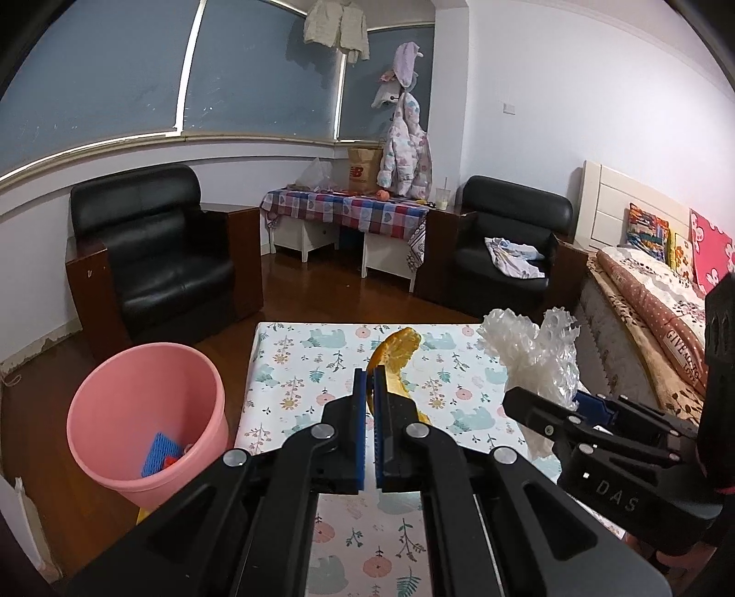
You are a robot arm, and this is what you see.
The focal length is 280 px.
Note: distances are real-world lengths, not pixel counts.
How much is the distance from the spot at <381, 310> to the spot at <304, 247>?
Straight line: 90.3 cm.
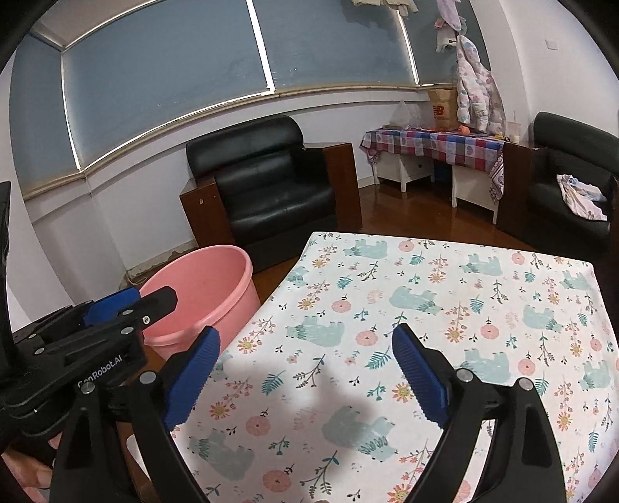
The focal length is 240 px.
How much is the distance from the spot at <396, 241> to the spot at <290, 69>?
Straight line: 182.5 cm.
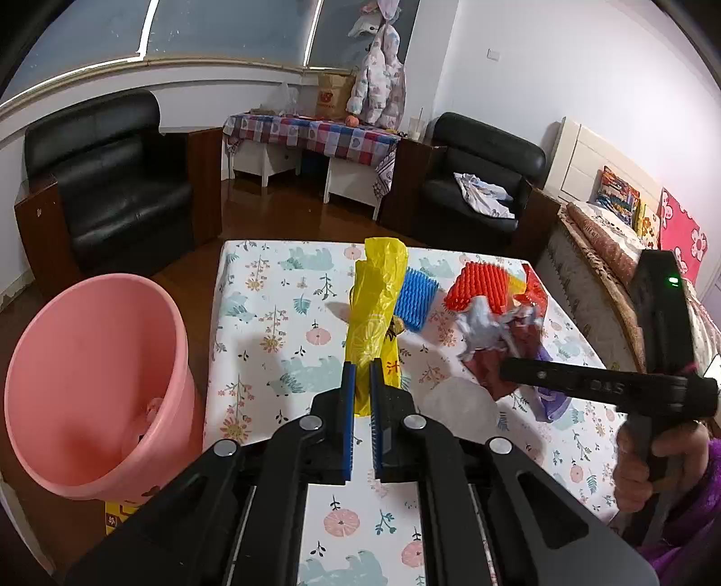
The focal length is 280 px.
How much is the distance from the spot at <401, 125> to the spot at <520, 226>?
Straight line: 114.0 cm.
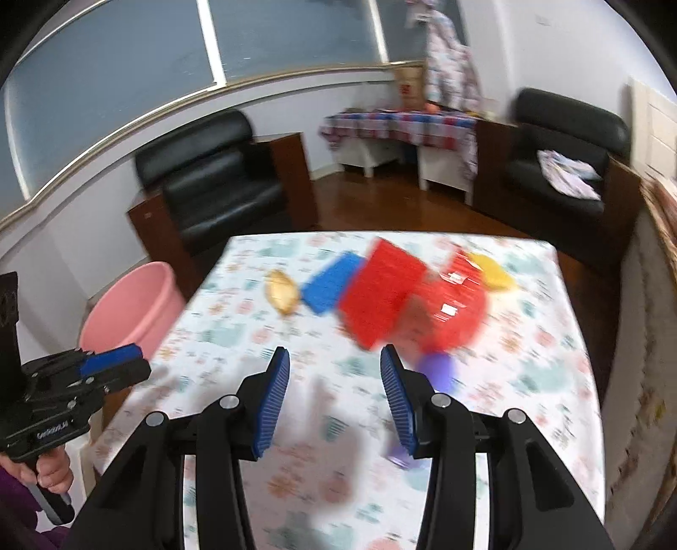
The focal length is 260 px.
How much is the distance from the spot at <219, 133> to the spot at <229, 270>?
Straight line: 142.2 cm.
